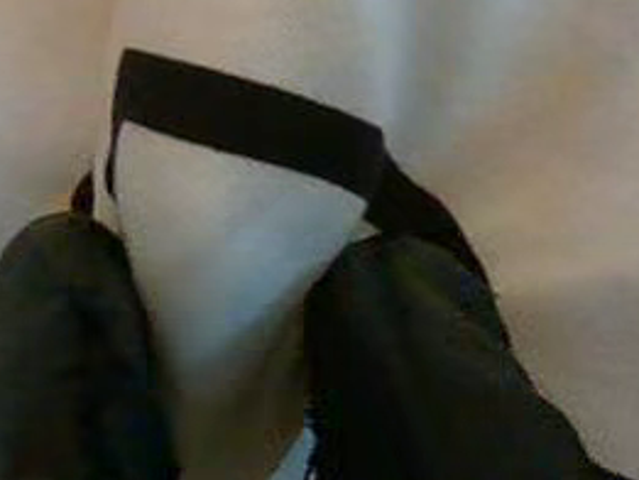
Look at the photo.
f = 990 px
For this image, determine the depth of pixel [478, 415]. A rough figure will do.
Answer: about 68mm
What's the camera depth reading for pixel [366, 378]? A rough figure will do.
Answer: about 70mm
How do pixel [104, 309] and pixel [581, 219] compare, which is closer to the camera?
Answer: pixel [104, 309]
So how far away from us is pixel [157, 344] in this picture? A rough figure will do.
Answer: about 76mm
